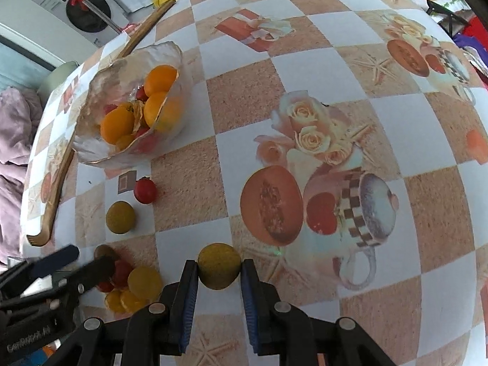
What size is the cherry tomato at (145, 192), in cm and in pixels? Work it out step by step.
Physical span ≈ 2.1 cm
Edges: (139, 179), (150, 203)
Apparent span = √((150 - 139)² + (203 - 179)²) = 26 px
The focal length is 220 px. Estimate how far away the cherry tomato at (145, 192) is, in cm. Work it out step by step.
Depth = focal length · physical span / apparent span = 220 · 2.1 / 26 = 17.8 cm
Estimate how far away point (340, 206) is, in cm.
12.1
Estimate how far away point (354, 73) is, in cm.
12.4
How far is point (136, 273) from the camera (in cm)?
15.1
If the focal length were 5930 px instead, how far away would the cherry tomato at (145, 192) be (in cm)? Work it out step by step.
Depth = focal length · physical span / apparent span = 5930 · 2.1 / 26 = 479.0 cm
